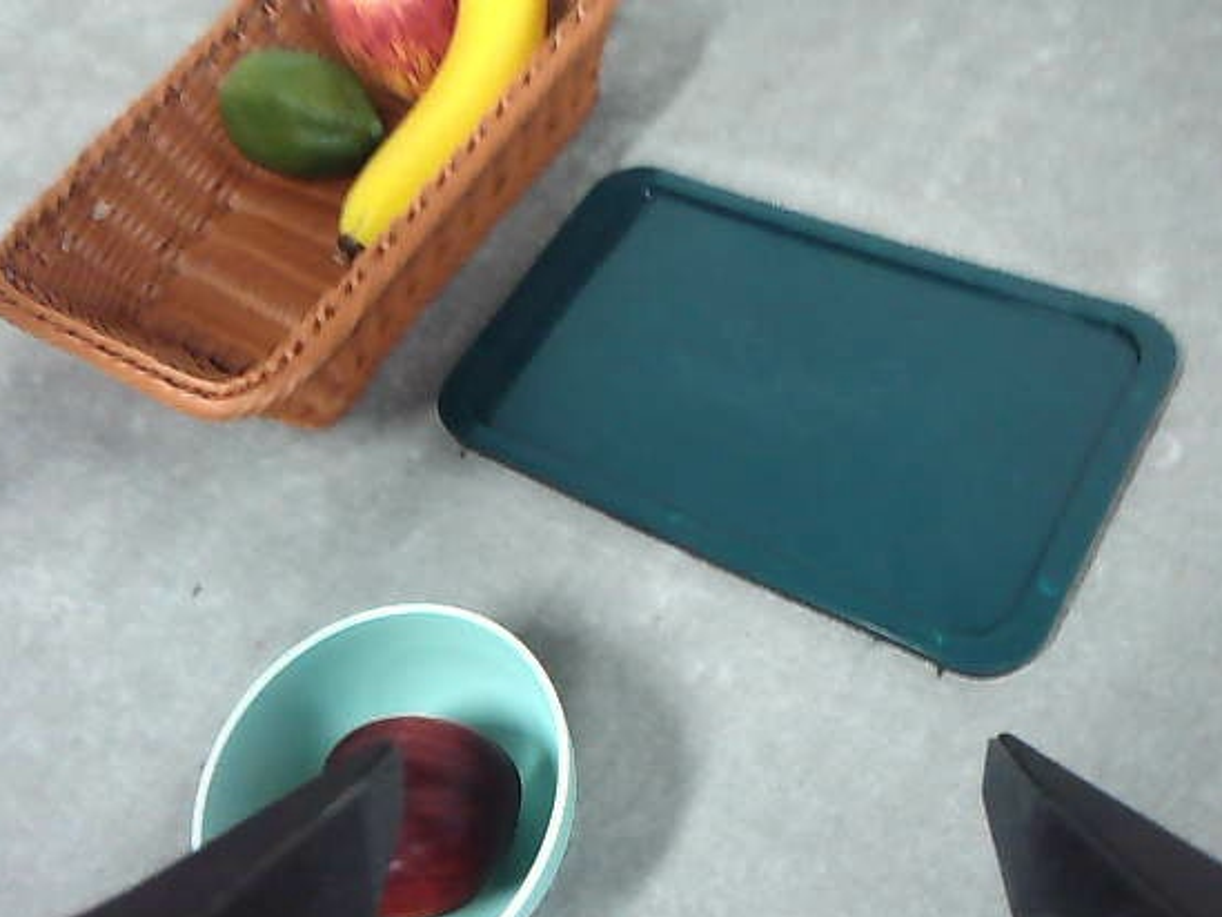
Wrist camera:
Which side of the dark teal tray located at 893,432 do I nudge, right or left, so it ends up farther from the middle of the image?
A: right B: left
B
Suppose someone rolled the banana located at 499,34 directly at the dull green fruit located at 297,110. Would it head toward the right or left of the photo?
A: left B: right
A
